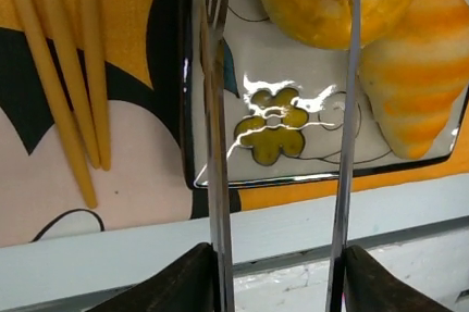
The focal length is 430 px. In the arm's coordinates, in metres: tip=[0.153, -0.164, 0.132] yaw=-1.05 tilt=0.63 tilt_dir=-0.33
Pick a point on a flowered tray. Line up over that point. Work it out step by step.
Flowered tray: at (273, 71)
Going straight down, the gripper lands at: (192, 153)
Error right in the picture ≈ 0.052 m
Error up in the picture ≈ 0.038 m
Picture right, in the arm's axes = (cos(yaw), sin(yaw)) = (cos(-1.05), sin(-1.05)) = (0.498, -0.867)
Picture up, in the arm's axes = (-sin(yaw), cos(yaw)) = (0.867, 0.498)
Move = error right * picture right + error up * picture up = 0.052 * (0.498, -0.867) + 0.038 * (0.867, 0.498) = (0.059, -0.026) m
New position = tip + move = (0.153, -0.164) + (0.059, -0.026) = (0.212, -0.190) m
Distance to move = sqrt(0.059^2 + (-0.026)^2) = 0.064 m
Lined up to begin with (within 0.02 m)? 0.064 >= 0.02, so no
